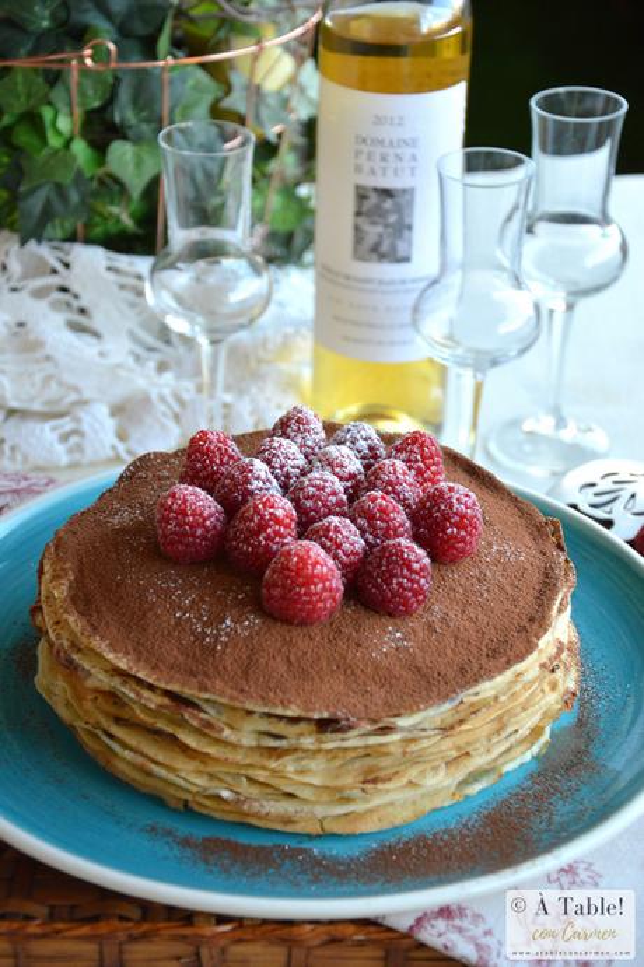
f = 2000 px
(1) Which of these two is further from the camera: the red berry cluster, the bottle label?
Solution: the bottle label
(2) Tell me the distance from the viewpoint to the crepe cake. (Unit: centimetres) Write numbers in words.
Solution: sixty-one centimetres
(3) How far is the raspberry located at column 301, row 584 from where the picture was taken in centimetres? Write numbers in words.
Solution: sixty-two centimetres
